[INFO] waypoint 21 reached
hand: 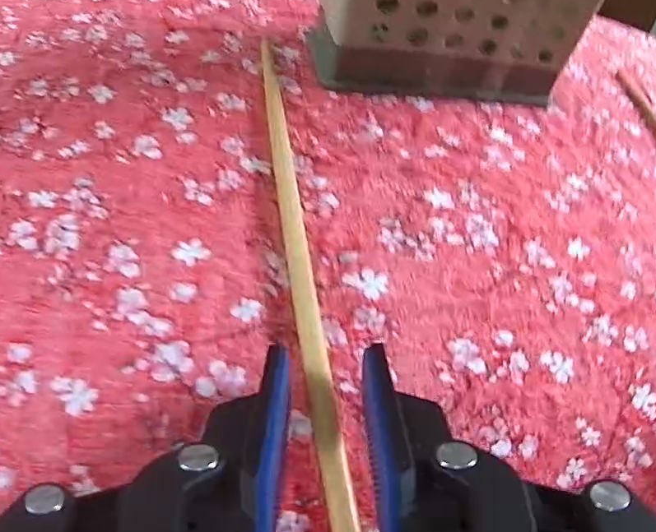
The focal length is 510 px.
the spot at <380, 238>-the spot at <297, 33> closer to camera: The spot at <380, 238>
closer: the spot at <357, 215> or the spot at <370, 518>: The spot at <370, 518>
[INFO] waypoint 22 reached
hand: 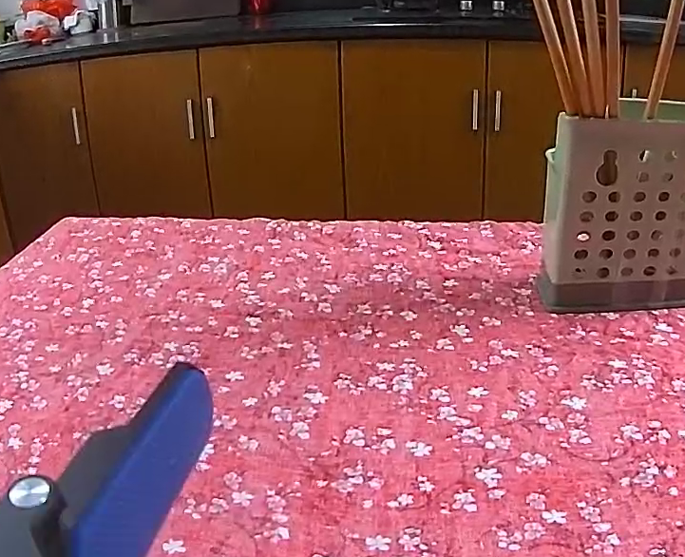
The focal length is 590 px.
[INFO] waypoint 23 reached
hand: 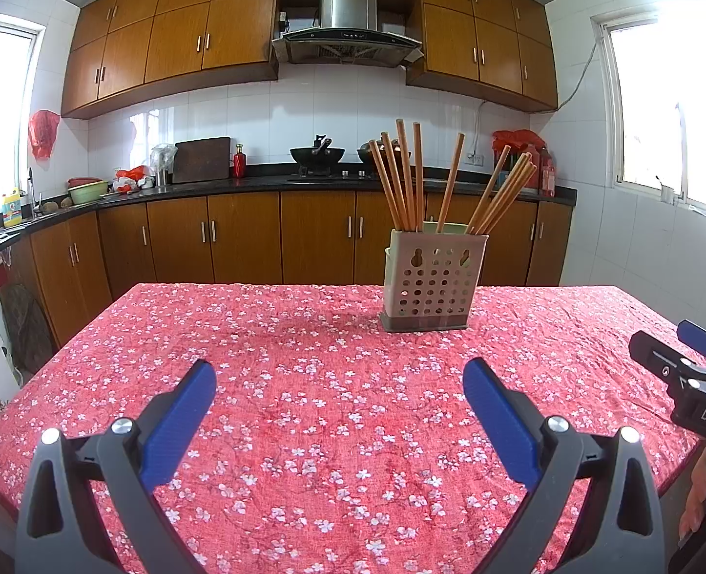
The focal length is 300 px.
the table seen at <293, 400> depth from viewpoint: 28.3 cm
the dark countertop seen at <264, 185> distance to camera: 138.1 cm
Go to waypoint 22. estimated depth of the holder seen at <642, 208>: 35.3 cm
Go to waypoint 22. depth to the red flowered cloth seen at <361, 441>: 30.1 cm
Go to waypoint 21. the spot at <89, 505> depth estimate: 7.0 cm
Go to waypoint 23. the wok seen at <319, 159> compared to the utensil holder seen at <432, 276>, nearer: The utensil holder
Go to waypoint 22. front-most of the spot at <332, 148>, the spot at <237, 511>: The spot at <237, 511>
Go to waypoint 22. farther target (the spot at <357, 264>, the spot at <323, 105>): The spot at <323, 105>
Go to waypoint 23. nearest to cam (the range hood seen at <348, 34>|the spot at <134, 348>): The spot at <134, 348>
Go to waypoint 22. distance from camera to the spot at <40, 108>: 155.2 cm
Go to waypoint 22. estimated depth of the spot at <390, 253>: 49.8 cm
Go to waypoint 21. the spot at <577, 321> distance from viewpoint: 16.5 cm
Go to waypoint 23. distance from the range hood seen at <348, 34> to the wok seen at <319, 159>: 77.1 cm
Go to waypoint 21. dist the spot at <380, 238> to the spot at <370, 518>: 9.2 cm
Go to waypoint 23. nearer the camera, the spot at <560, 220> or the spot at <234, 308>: The spot at <234, 308>
